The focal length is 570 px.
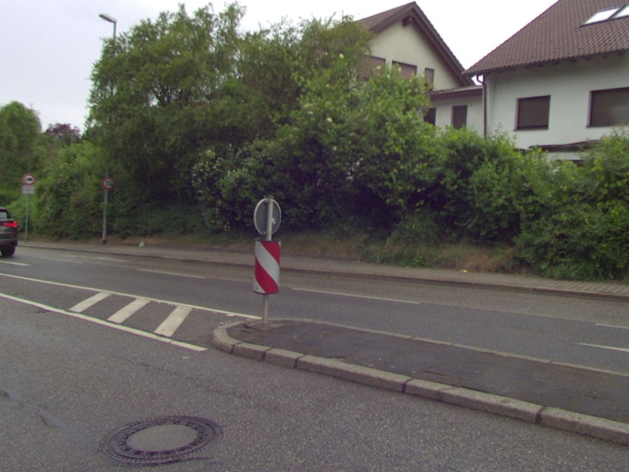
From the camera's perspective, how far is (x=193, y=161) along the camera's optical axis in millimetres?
21815

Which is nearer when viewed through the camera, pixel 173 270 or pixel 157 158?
pixel 173 270

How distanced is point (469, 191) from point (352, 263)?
3.98 m

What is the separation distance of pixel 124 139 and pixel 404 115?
36.1ft

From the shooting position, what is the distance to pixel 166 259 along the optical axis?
2000cm

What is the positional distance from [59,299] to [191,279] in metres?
4.10

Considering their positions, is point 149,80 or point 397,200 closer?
point 397,200

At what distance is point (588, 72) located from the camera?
21798mm

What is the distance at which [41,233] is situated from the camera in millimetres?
32714

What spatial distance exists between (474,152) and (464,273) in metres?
3.54

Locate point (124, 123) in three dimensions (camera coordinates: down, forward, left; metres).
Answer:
(-4.46, 23.11, 7.75)

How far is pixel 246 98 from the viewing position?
22.3 m

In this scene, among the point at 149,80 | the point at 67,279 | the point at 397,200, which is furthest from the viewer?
the point at 149,80

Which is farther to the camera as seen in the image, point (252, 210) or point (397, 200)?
point (252, 210)

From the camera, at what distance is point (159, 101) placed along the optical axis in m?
25.5

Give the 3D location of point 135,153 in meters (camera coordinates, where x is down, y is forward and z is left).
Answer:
(-3.15, 22.20, 7.00)

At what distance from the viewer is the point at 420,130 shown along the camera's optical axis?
17126mm

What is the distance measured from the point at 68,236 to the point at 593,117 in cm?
2523

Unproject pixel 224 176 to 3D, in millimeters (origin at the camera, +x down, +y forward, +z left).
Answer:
(-2083, 20570, 3237)

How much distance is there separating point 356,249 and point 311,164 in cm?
290

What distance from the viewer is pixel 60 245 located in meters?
29.5

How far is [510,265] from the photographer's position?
13989 mm

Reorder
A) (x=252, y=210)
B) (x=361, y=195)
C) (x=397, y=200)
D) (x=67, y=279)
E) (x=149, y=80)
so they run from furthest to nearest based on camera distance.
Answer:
1. (x=149, y=80)
2. (x=252, y=210)
3. (x=361, y=195)
4. (x=397, y=200)
5. (x=67, y=279)
